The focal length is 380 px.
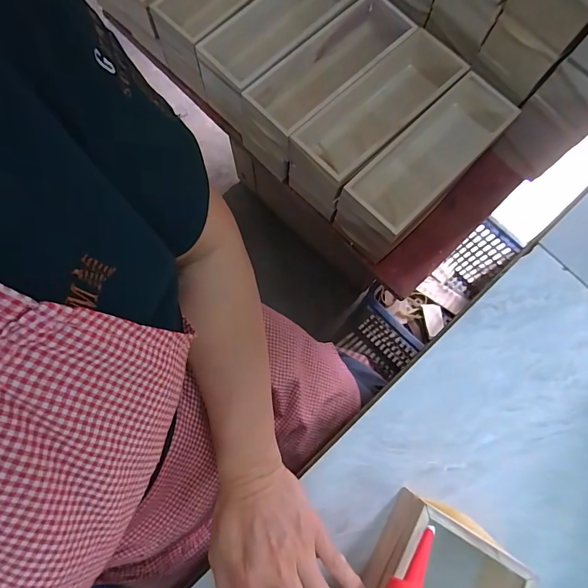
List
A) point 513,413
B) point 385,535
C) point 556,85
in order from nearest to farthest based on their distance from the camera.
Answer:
point 385,535 < point 513,413 < point 556,85

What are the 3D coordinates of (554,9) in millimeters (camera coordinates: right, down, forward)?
(328, -357, 516)

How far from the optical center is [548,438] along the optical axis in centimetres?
36.4

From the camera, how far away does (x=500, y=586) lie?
296mm

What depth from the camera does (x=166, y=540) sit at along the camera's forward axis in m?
0.347

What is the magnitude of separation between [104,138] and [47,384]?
130mm

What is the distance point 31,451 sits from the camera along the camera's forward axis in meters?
0.149

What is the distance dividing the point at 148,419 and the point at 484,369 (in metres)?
0.323

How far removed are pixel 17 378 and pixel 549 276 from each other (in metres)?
0.460

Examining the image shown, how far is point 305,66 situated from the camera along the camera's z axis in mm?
641

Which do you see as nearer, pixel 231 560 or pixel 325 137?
pixel 231 560

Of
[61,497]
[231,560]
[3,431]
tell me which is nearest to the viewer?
[3,431]

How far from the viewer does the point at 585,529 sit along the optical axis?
13.46 inches

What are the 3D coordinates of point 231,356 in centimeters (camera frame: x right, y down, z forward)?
(-5.2, 5.3, 31.1)

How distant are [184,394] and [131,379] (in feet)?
0.537

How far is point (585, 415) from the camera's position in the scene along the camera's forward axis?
0.369 metres

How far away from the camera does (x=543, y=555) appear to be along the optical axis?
13.26 inches

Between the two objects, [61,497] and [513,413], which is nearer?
[61,497]

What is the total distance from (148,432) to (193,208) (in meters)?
0.147

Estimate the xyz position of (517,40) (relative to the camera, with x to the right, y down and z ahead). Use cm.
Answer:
(31.8, -35.8, 57.8)

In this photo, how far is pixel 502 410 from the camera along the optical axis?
14.45 inches

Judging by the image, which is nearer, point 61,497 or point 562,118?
point 61,497

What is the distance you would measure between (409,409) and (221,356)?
0.191m
